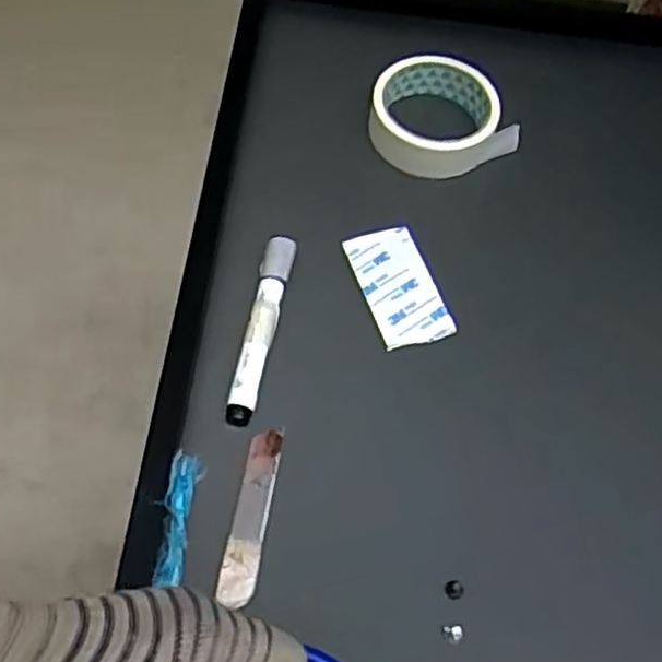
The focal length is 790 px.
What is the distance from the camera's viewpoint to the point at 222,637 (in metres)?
0.255

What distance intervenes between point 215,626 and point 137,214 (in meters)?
1.556

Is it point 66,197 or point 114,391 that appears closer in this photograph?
point 114,391

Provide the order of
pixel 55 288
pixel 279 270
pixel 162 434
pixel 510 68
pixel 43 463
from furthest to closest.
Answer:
pixel 55 288 → pixel 43 463 → pixel 510 68 → pixel 279 270 → pixel 162 434

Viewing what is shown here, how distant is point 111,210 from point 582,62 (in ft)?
4.229

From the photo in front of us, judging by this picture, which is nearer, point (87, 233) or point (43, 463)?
point (43, 463)

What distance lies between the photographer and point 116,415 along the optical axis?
1489mm

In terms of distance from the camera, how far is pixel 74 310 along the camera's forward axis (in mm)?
1619

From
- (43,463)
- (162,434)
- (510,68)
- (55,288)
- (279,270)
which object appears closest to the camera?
(162,434)

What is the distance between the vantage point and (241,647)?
0.845ft

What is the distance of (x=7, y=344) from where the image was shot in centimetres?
158.0

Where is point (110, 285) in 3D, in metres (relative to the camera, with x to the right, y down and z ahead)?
(-0.456, -0.094, 1.639)

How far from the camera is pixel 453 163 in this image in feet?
1.924

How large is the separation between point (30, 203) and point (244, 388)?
1.472 metres

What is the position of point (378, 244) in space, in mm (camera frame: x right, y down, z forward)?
(33, -60, 547)

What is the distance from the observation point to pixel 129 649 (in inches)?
9.26

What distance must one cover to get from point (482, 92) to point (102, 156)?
1.352 meters

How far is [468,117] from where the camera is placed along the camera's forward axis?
648mm

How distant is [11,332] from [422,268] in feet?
4.155

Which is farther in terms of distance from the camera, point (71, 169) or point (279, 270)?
point (71, 169)

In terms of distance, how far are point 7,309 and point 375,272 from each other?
50.84 inches

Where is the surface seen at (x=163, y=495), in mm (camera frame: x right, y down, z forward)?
(-91, 89, 429)

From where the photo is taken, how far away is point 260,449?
46.3 centimetres
